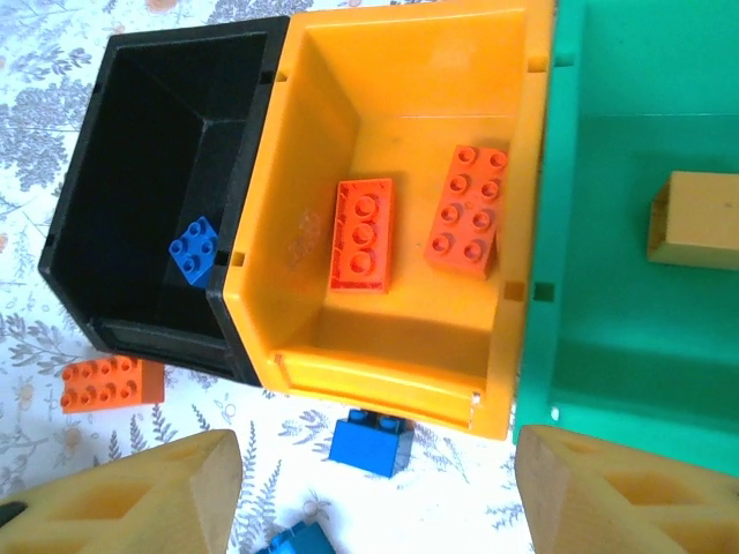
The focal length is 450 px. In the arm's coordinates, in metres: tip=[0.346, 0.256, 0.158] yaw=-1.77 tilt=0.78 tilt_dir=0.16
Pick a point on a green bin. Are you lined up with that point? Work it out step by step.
Green bin: at (624, 311)
Going straight down, the gripper lands at: (460, 424)
Error right in the image ≈ 0.075 m
Error up in the image ≈ 0.048 m
Image right, in the arm's axes = (cos(yaw), sin(yaw)) = (cos(-1.77), sin(-1.77)) = (-0.198, -0.980)
Image up, in the arm's axes = (-sin(yaw), cos(yaw)) = (0.980, -0.198)
Move = error right × image right + error up × image up = 0.075 × (-0.198, -0.980) + 0.048 × (0.980, -0.198) = (0.032, -0.083) m
New position = tip + move = (0.346, 0.256) + (0.032, -0.083) = (0.378, 0.173) m
Distance to move = √(0.032² + (-0.083)²) = 0.089 m
Lined up (within 0.02 m)? 0.089 ≥ 0.02, so no
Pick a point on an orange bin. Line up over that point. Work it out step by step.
Orange bin: at (380, 376)
Going straight down, the gripper lands at: (460, 424)
Error right in the image ≈ -0.032 m
Error up in the image ≈ 0.020 m
Image right, in the arm's axes = (cos(yaw), sin(yaw)) = (cos(-1.77), sin(-1.77)) = (-0.198, -0.980)
Image up, in the arm's axes = (-sin(yaw), cos(yaw)) = (0.980, -0.198)
Move = error right × image right + error up × image up = -0.032 × (-0.198, -0.980) + 0.020 × (0.980, -0.198) = (0.026, 0.027) m
New position = tip + move = (0.346, 0.256) + (0.026, 0.027) = (0.372, 0.283) m
Distance to move = √(0.026² + 0.027²) = 0.037 m
Lined up before moving (within 0.02 m)? 0.037 ≥ 0.02, so no
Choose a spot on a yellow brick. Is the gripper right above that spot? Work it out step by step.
Yellow brick: at (693, 219)
Going straight down, the gripper lands at: (460, 424)
Error right in the image ≈ 0.101 m
Error up in the image ≈ 0.077 m
Image right, in the arm's axes = (cos(yaw), sin(yaw)) = (cos(-1.77), sin(-1.77)) = (-0.198, -0.980)
Image up, in the arm's axes = (-sin(yaw), cos(yaw)) = (0.980, -0.198)
Move = error right × image right + error up × image up = 0.101 × (-0.198, -0.980) + 0.077 × (0.980, -0.198) = (0.055, -0.114) m
New position = tip + move = (0.346, 0.256) + (0.055, -0.114) = (0.401, 0.142) m
Distance to move = √(0.055² + (-0.114)²) = 0.127 m
Lined up (within 0.02 m)? 0.127 ≥ 0.02, so no
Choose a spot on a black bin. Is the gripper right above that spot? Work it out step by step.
Black bin: at (150, 117)
Going straight down, the gripper lands at: (460, 424)
Error right in the image ≈ -0.175 m
Error up in the image ≈ 0.183 m
Image right, in the arm's axes = (cos(yaw), sin(yaw)) = (cos(-1.77), sin(-1.77)) = (-0.198, -0.980)
Image up, in the arm's axes = (-sin(yaw), cos(yaw)) = (0.980, -0.198)
Move = error right × image right + error up × image up = -0.175 × (-0.198, -0.980) + 0.183 × (0.980, -0.198) = (0.214, 0.135) m
New position = tip + move = (0.346, 0.256) + (0.214, 0.135) = (0.560, 0.391) m
Distance to move = √(0.214² + 0.135²) = 0.253 m
Lined up (within 0.02 m)? 0.253 ≥ 0.02, so no
